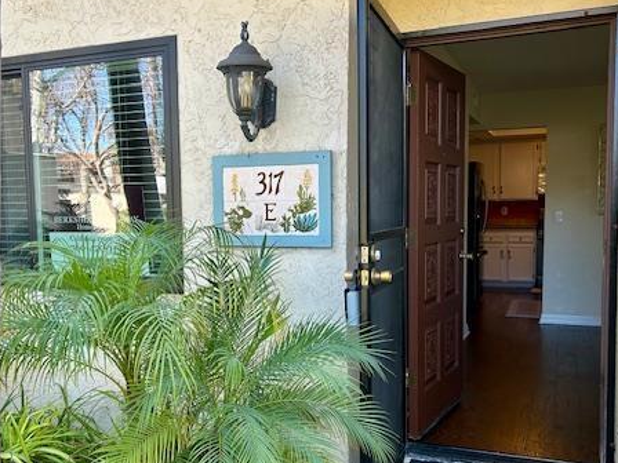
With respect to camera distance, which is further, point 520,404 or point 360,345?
point 520,404

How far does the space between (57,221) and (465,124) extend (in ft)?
9.46

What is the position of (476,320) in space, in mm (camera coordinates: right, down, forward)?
(1982, 1063, 7390)

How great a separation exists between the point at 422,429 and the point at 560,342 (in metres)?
3.25

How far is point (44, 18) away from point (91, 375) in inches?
77.2

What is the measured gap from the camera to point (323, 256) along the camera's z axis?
2.81 metres

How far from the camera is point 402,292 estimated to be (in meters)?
3.15

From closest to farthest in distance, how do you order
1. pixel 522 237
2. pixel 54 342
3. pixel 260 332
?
pixel 54 342, pixel 260 332, pixel 522 237

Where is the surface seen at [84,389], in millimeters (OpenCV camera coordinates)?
(-1232, 868, 3240)

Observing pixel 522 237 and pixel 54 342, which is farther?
pixel 522 237

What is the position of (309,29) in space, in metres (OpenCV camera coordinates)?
(0.00, -0.91, 2.79)

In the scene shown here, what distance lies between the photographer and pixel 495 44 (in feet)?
16.1

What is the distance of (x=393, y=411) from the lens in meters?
3.06

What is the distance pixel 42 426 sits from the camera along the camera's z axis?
8.32 feet

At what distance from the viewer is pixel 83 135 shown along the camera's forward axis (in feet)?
11.0

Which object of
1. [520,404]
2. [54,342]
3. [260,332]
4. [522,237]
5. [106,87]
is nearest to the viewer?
[54,342]

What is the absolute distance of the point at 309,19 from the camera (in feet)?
9.15

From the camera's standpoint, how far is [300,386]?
2.26m

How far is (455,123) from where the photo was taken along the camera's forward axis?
4027mm

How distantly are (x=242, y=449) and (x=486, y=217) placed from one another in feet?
29.2

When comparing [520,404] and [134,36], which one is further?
[520,404]

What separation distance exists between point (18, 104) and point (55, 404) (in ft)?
5.72

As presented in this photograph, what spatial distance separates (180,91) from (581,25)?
1938mm
